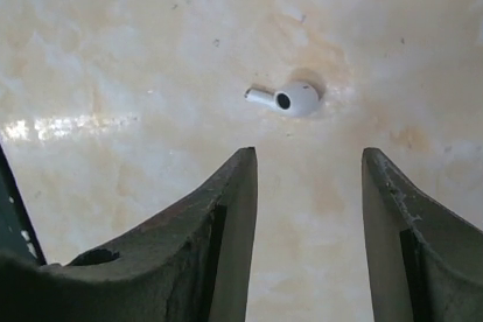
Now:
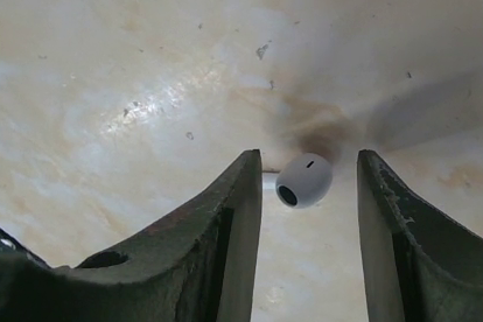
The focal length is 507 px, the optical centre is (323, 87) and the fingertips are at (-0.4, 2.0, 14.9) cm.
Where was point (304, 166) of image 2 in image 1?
[301, 87]
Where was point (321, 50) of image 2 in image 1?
[350, 2]
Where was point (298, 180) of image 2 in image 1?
[294, 93]
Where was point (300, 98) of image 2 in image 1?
[319, 35]
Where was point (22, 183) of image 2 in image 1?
[35, 46]
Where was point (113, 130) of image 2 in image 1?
[154, 19]
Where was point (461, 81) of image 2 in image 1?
[435, 56]
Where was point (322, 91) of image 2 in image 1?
[337, 34]
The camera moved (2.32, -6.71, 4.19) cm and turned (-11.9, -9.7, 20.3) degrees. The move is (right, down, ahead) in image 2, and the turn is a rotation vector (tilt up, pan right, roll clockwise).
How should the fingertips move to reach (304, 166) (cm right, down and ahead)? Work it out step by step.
Same point in image 1: (301, 87)
Lens distortion: small
Without the rotation = (301, 87) rotated by (11.9, 9.7, -20.3) degrees = (369, -26)
Parallax in y = -26 - 166 = -192 px
Pixels from centre = -26 - 87 = -113 px
Depth = (focal length * move down - pixels from centre * move ahead) / parallax = (507 * (-6.71) - (-113) * 4.19) / (-192) = (-3401.97 - (-473.47)) / (-192) = -2928.5 / (-192) = 15.3 cm
Right of the camera = (x - centre x) * depth / focal length = (304 - 323) * 15.3 / 507 = -0.6 cm
Down from the camera = (y - centre y) * depth / focal length = (166 - 87) * 15.3 / 507 = 2.4 cm
Offset = (right, down, depth) - fingertips = (-0.6, 2.4, 15.3) - (-0.4, 2.0, 14.9) = (-0.2, 0.4, 0.4) cm
Between the fingers? yes
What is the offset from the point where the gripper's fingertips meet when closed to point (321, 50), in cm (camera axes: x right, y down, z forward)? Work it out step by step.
Same point in image 1: (350, 2)
Lens distortion: small
Without the rotation = (350, 2) rotated by (11.9, 9.7, -20.3) degrees = (387, -133)
Parallax in y = -133 - 50 = -183 px
Pixels from centre = -133 - 87 = -220 px
Depth = (focal length * move down - pixels from centre * move ahead) / parallax = (507 * (-6.71) - (-220) * 4.19) / (-183) = (-3401.97 - (-921.8)) / (-183) = -2480.17 / (-183) = 13.6 cm
Right of the camera = (x - centre x) * depth / focal length = (321 - 323) * 13.6 / 507 = -0.1 cm
Down from the camera = (y - centre y) * depth / focal length = (50 - 87) * 13.6 / 507 = -1.0 cm
Offset = (right, down, depth) - fingertips = (-0.1, -1.0, 13.6) - (-0.4, 2.0, 14.9) = (0.3, -3.0, -1.3) cm
Between the fingers? no
